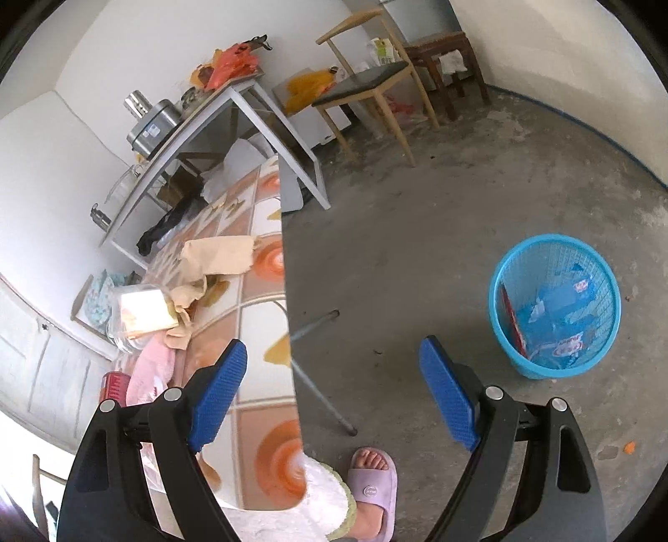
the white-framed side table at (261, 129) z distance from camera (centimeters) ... 86.4
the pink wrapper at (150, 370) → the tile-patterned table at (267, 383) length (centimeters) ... 15.8
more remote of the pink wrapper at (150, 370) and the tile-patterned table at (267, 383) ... pink wrapper
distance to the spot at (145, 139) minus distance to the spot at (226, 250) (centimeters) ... 54.1
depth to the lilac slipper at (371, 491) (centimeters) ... 39.1
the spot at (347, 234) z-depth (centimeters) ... 100.0
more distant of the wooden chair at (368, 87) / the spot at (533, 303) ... wooden chair at (368, 87)
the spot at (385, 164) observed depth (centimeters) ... 114.4
